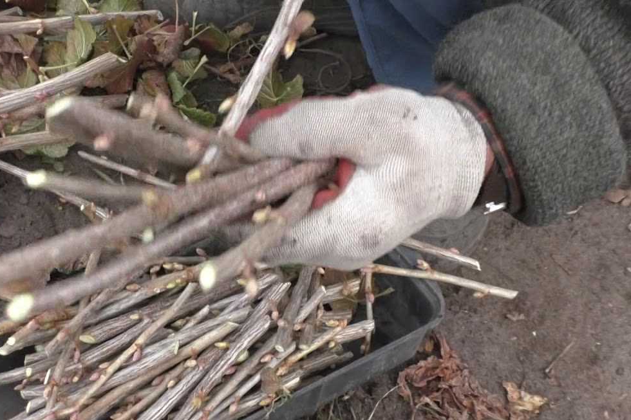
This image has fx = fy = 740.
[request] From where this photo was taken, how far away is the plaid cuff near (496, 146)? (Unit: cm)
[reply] 36.5 cm
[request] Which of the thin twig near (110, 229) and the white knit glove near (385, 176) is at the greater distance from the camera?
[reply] the white knit glove
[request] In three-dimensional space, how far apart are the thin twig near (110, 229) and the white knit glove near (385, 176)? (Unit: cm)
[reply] 13.8 cm
